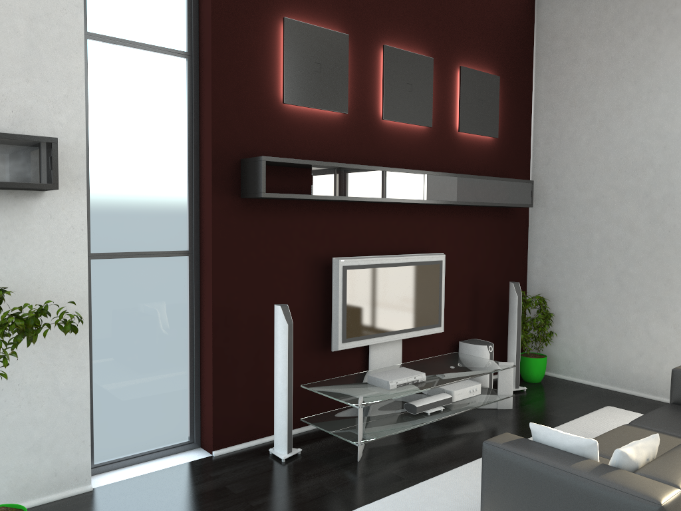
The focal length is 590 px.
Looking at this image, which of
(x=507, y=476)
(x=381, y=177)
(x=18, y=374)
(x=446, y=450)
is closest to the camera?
(x=507, y=476)

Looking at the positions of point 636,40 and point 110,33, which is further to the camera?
point 636,40

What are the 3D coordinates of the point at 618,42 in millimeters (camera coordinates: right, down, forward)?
(2958, -2266, 6269)

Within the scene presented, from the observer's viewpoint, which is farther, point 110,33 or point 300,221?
point 300,221

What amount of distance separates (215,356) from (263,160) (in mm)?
1530

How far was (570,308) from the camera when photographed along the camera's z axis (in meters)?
6.78

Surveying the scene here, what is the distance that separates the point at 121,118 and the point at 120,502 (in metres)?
2.58

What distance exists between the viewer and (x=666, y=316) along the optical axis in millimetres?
5991

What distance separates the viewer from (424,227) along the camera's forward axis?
5.96m

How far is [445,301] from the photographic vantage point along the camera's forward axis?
6.23 m

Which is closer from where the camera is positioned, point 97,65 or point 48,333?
point 48,333

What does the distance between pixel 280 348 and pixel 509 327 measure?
117 inches

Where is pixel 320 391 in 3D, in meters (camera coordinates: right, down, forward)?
(-0.16, 1.10, 4.79)

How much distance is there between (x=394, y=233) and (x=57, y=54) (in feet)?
10.5

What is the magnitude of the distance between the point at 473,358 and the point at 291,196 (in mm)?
2705

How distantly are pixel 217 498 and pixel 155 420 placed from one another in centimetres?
92

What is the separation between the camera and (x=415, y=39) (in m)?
5.73

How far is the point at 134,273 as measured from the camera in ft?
14.1

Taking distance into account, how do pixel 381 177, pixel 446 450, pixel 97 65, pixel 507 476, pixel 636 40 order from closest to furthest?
1. pixel 507 476
2. pixel 97 65
3. pixel 446 450
4. pixel 381 177
5. pixel 636 40

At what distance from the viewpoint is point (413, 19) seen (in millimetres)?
5704

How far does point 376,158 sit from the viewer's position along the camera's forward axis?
5479mm

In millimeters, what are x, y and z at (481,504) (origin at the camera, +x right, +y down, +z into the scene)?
(749, 1317, 3127)

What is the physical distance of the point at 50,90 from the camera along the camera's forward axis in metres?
3.67
